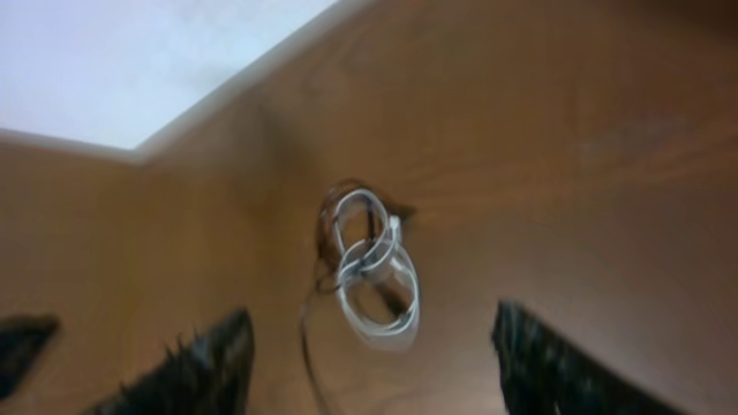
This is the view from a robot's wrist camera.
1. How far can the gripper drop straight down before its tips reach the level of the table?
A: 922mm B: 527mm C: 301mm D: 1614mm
C
